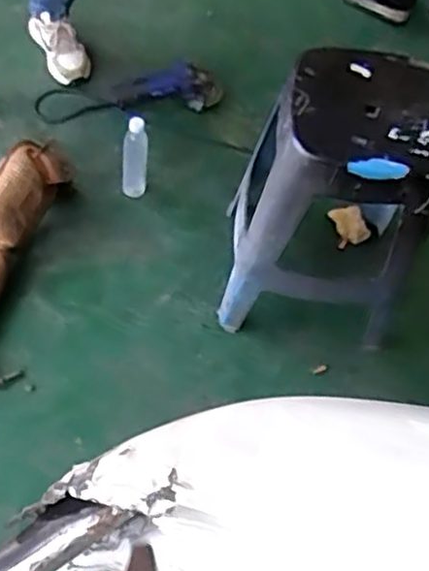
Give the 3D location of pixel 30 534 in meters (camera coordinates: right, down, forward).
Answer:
(-0.073, 0.099, 0.243)

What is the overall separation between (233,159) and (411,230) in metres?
0.670

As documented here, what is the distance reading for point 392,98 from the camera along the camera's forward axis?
130.5cm

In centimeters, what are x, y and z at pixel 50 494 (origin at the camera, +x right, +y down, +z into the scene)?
(-6.4, 8.2, 24.2)

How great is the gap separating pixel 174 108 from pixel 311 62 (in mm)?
688

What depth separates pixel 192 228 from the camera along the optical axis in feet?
5.569

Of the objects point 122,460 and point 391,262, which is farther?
point 391,262

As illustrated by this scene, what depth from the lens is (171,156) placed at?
6.216 feet

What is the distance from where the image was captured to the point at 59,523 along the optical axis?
241 millimetres

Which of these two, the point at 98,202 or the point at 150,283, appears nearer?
the point at 150,283

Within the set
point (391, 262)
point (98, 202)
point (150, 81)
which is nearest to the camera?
point (391, 262)

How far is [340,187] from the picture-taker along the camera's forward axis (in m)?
1.215

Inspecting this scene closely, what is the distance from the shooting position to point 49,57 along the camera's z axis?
197.0 centimetres

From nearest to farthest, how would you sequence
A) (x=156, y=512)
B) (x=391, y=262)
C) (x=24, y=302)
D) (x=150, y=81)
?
1. (x=156, y=512)
2. (x=391, y=262)
3. (x=24, y=302)
4. (x=150, y=81)

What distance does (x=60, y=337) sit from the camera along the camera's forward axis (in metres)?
1.450

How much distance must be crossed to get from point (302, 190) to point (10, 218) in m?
0.659

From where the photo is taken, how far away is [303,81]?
4.248 ft

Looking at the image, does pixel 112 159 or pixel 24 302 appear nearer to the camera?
pixel 24 302

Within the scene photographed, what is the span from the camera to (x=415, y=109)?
1289mm

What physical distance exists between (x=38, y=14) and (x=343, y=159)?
1168 mm

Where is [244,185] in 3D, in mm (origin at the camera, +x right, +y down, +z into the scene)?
(56, -212, 1568)

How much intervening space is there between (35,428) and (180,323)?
16.09 inches

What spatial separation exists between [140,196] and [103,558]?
1.525 meters
